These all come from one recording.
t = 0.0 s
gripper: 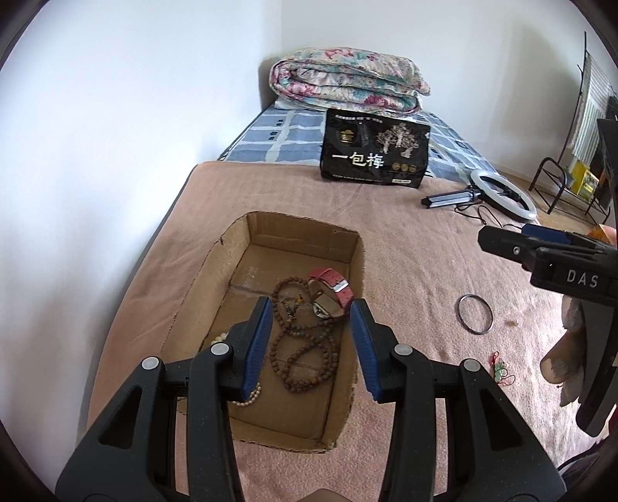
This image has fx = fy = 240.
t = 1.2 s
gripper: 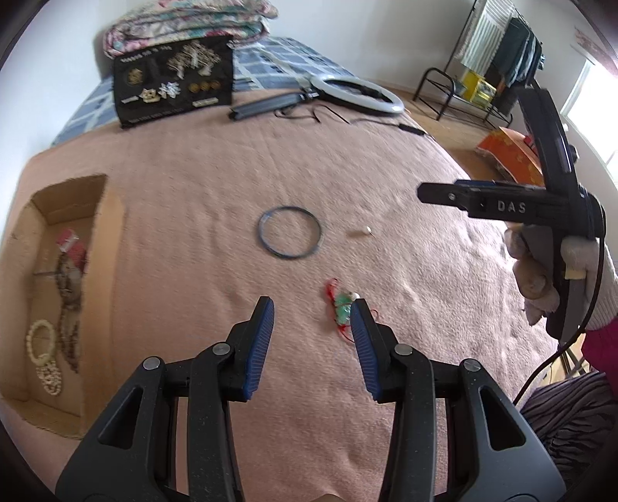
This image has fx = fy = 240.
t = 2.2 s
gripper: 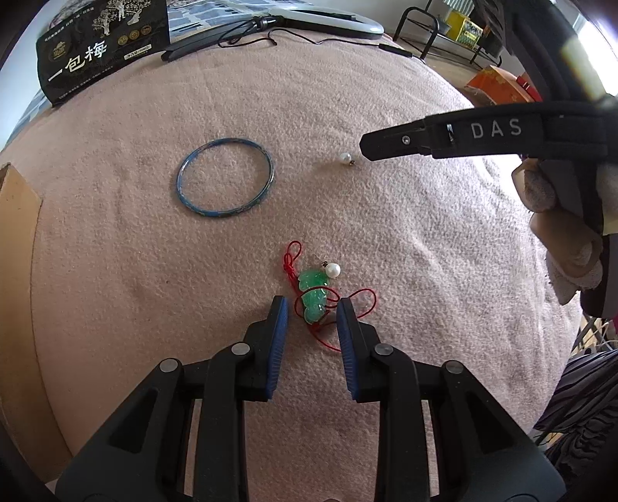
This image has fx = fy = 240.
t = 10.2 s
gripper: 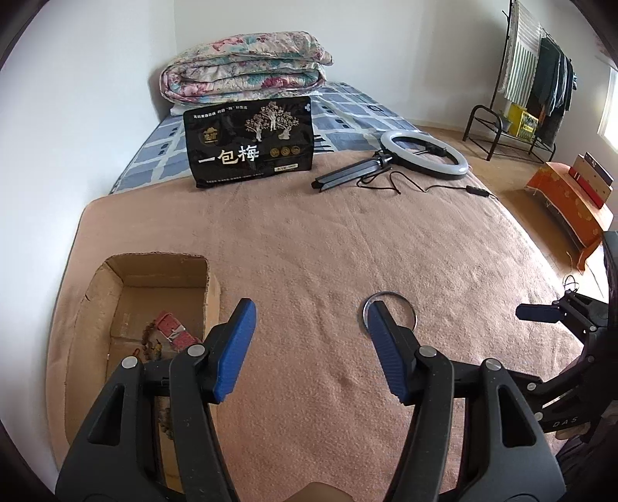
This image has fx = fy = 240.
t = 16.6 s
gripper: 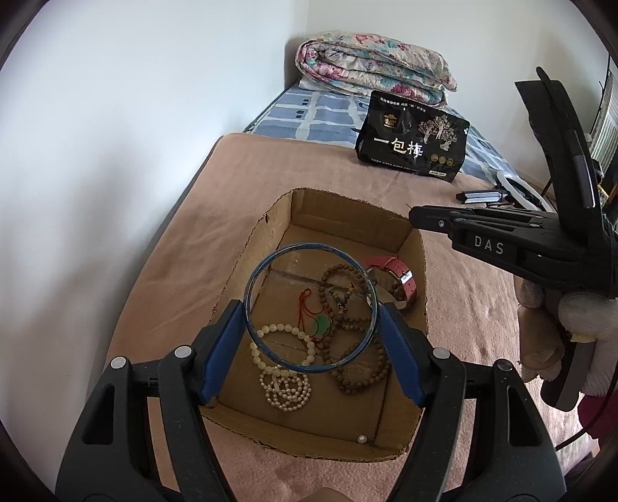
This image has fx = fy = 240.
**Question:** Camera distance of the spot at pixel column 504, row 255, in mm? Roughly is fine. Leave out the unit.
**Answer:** 84

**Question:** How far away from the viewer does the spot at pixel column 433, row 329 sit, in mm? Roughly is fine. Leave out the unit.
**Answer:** 245

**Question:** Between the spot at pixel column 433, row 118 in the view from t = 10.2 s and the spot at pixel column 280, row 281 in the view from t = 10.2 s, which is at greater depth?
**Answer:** spot at pixel column 433, row 118 in the view from t = 10.2 s

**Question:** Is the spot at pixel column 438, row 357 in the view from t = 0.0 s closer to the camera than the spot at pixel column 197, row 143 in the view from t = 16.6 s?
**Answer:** Yes

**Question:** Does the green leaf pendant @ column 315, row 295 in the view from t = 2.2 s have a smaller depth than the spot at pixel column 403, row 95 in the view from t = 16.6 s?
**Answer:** Yes

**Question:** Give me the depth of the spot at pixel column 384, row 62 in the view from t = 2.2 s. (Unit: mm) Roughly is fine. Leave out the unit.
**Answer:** 285

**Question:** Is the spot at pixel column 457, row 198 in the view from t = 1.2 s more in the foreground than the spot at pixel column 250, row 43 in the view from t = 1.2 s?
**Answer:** Yes

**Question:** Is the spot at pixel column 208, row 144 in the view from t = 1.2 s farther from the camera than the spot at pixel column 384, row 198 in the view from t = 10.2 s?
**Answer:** No

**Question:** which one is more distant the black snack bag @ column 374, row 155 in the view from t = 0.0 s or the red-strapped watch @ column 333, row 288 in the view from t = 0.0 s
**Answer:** black snack bag

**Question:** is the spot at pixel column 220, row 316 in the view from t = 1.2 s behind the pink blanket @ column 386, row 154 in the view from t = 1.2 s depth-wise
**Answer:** No

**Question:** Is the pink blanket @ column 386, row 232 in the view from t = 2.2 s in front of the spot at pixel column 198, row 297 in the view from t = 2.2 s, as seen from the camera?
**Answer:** No

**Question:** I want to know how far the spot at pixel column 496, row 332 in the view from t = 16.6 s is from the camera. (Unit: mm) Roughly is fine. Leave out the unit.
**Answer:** 239

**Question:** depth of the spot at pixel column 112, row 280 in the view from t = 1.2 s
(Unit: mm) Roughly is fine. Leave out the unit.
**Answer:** 181

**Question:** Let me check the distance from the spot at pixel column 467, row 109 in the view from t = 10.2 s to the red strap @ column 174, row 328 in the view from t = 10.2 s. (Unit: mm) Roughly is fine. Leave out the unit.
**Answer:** 2472

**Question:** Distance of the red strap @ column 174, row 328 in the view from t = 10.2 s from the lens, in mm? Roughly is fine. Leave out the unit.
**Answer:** 177

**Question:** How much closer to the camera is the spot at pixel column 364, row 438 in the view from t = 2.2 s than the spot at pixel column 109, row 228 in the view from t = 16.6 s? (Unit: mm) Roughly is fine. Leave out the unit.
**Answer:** 107

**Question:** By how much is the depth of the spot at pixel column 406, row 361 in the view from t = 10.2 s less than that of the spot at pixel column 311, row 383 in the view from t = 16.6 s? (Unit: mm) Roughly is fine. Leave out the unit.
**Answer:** 125

